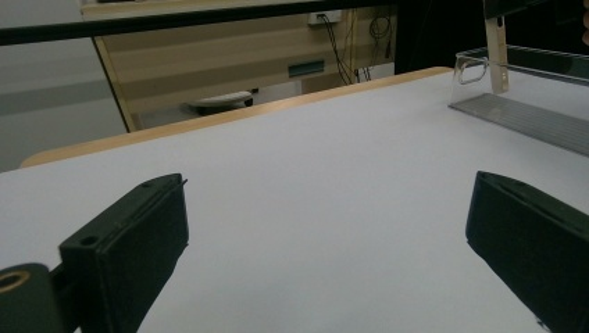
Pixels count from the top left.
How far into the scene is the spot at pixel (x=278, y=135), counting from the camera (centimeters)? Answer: 38.4
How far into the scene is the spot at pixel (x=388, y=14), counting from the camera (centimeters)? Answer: 157.3
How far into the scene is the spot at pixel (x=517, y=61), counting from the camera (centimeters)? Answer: 39.9
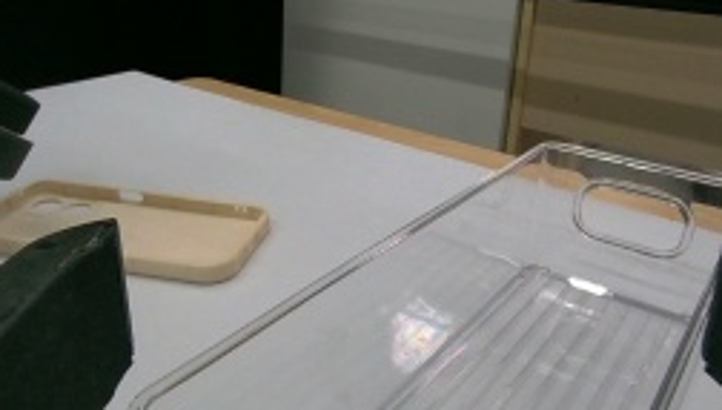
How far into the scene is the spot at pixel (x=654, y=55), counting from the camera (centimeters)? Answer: 133.3
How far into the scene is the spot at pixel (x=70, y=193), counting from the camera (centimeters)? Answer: 41.1
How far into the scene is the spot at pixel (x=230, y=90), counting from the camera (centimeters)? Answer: 75.6
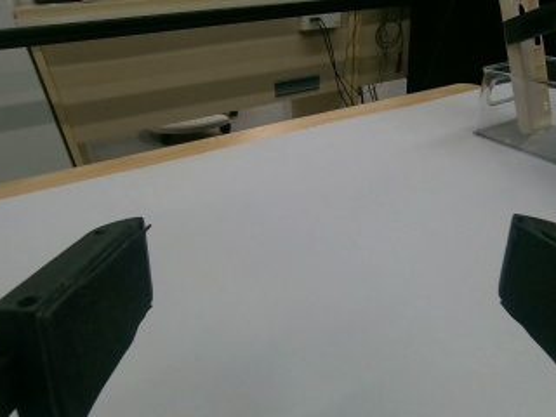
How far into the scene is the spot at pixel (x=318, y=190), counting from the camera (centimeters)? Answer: 34.1
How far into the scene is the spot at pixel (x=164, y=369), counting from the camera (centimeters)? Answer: 19.3
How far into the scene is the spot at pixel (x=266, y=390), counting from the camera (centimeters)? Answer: 17.9
